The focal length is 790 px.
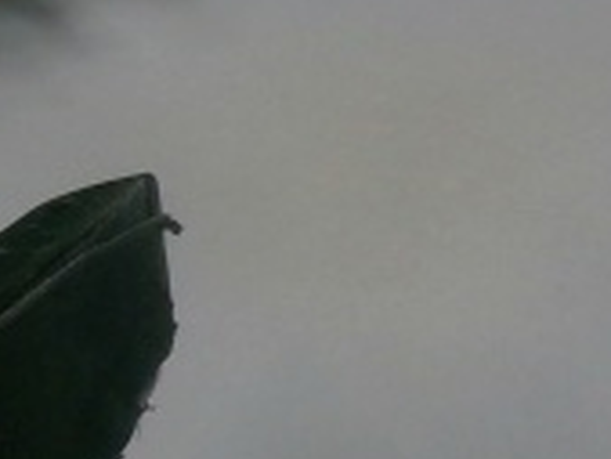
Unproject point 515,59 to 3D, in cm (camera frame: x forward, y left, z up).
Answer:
(30.3, -8.4, 6.8)

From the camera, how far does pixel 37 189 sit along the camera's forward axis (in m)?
0.29

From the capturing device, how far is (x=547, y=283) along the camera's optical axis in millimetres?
211

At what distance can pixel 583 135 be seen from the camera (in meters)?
0.26

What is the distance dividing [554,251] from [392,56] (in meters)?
0.13

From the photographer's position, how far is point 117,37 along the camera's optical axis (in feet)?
1.22

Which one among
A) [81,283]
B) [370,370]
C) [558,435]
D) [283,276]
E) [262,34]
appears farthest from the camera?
[262,34]

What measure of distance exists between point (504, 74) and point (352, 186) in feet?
0.28

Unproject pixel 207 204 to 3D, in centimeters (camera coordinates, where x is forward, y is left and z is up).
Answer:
(26.7, 3.0, 0.9)

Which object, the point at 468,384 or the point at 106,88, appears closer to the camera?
the point at 468,384

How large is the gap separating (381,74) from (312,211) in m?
0.08

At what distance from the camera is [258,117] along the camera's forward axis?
302 millimetres

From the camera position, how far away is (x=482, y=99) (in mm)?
285

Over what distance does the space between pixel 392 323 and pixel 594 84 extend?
5.24 inches

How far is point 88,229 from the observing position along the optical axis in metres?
0.08

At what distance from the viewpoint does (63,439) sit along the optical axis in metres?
0.08

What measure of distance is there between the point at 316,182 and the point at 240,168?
2.9cm

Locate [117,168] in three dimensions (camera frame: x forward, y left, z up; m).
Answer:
(0.291, 0.063, 0.022)

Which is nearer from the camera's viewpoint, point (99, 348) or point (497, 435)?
point (99, 348)

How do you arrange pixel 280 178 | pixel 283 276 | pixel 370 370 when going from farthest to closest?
pixel 280 178, pixel 283 276, pixel 370 370

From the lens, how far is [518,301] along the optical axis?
0.686ft

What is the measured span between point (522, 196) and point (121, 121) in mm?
158

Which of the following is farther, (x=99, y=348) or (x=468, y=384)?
(x=468, y=384)
